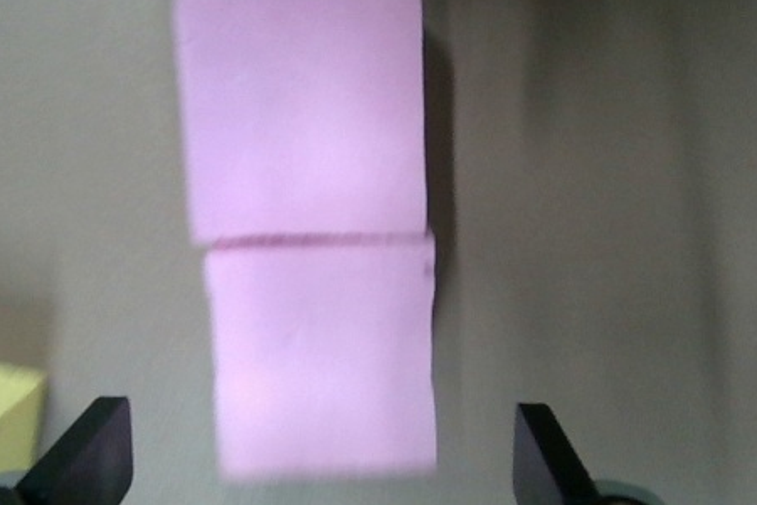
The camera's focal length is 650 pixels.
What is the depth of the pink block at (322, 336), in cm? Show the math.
True size ~ 6.3 cm
Endpoints: (318, 242), (329, 474)
Size in pixels = sqrt((329 - 318)**2 + (474 - 242)**2) = 232 px
Distance from the camera = focal length * true size / size in pixels = 650 * 6.3 / 232 = 17.7 cm
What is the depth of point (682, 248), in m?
0.226
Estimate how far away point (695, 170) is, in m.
0.222
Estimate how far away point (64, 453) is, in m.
0.124
